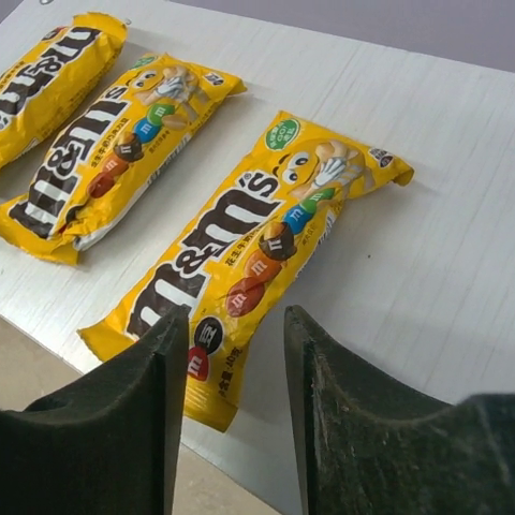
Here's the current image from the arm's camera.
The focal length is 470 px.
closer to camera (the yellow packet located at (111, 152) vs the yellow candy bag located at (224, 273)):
yellow candy bag
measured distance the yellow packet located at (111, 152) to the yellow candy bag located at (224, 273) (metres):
0.079
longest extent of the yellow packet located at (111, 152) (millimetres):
115
